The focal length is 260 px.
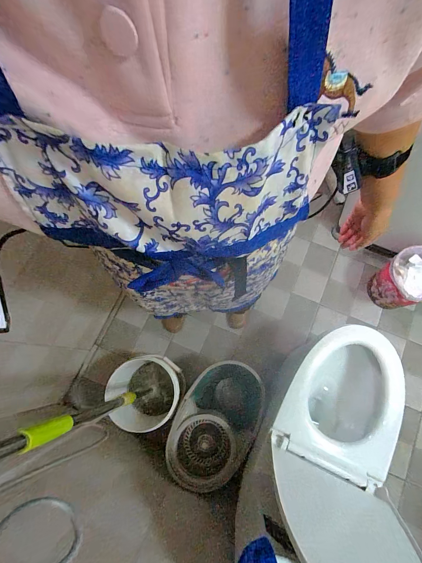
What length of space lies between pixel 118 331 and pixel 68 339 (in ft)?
0.745

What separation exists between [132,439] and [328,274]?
3.738 feet

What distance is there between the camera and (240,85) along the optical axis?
0.488 ft

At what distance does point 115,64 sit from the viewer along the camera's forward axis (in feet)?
0.439

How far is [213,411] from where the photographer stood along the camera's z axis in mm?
968

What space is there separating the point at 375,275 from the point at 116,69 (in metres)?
1.357

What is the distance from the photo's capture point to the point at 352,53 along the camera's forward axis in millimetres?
149

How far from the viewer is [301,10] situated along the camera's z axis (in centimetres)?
11.6

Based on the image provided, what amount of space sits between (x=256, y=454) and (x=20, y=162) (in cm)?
96.8

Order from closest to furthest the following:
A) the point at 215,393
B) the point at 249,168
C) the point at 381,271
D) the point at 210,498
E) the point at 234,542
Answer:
the point at 249,168 < the point at 234,542 < the point at 210,498 < the point at 215,393 < the point at 381,271

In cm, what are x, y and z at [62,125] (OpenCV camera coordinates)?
(-7.2, -7.5, 14.5)

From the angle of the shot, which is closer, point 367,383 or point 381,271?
point 367,383

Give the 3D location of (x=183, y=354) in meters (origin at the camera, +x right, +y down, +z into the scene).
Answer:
(-0.121, 0.348, 1.196)

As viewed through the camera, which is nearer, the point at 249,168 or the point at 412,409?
the point at 249,168

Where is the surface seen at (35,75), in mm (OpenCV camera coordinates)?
(-83, -97, 144)

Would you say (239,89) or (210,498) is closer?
(239,89)

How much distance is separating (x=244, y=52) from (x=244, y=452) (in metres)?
1.002

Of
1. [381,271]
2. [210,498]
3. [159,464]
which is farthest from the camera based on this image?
[381,271]

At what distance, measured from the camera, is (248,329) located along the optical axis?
1.203 meters

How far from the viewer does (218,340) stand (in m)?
1.210

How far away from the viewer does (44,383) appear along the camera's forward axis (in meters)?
1.101

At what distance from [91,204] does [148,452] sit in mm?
978

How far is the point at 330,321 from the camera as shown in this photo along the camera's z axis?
1.225 m
